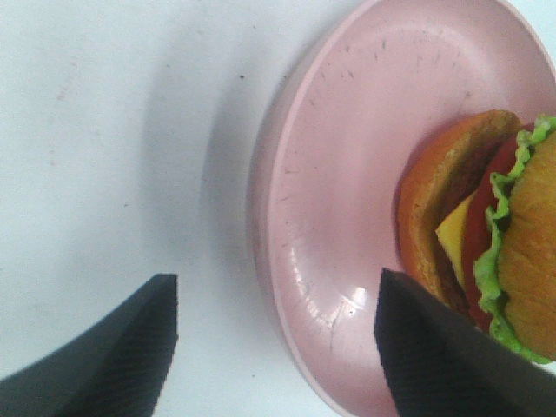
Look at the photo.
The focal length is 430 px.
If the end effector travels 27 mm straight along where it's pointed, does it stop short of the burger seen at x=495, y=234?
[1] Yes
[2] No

[1]

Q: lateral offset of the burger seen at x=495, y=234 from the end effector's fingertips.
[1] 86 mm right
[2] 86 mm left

[1]

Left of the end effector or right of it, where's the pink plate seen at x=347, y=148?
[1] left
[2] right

[2]

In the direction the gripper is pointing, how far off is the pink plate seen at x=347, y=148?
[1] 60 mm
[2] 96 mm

[2]

